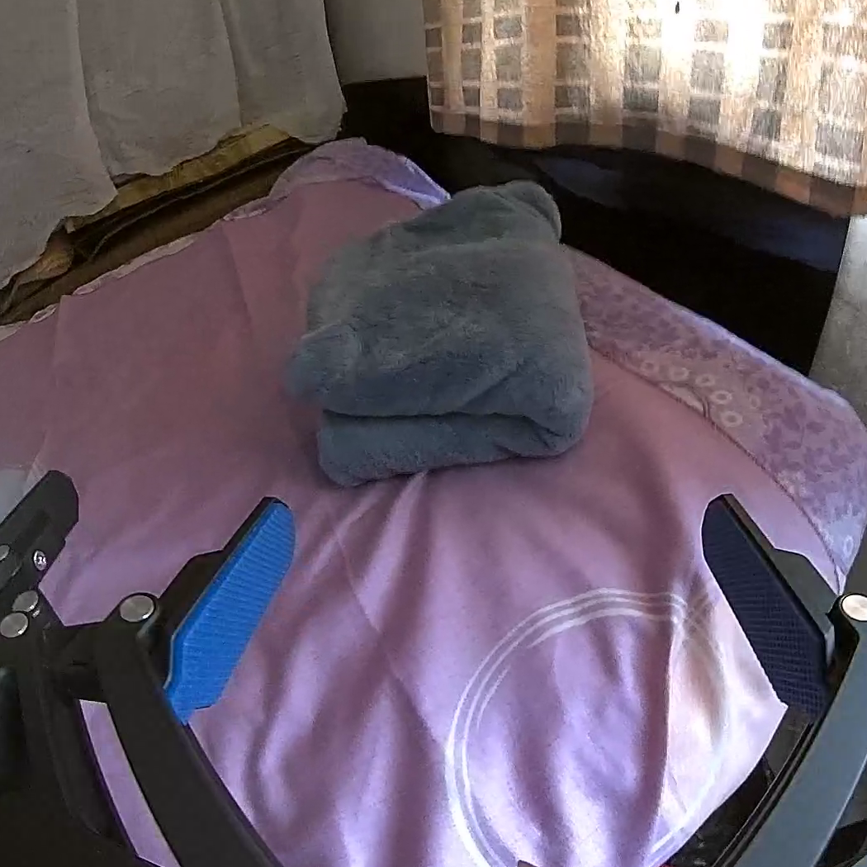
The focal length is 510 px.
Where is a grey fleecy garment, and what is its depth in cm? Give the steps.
Position in the image: (444, 349)
Opposite edges: (291, 357), (579, 311)
Span in pixels = sqrt((579 - 291)^2 + (357 - 311)^2) = 292 px
Physical span ≈ 17.7 cm
Depth = focal length * physical span / span in pixels = 510 * 17.7 / 292 = 30.9 cm
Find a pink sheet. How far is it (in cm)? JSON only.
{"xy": [495, 665], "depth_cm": 19.8}
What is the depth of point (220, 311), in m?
0.47
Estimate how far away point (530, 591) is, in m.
0.23
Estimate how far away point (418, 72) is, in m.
0.77
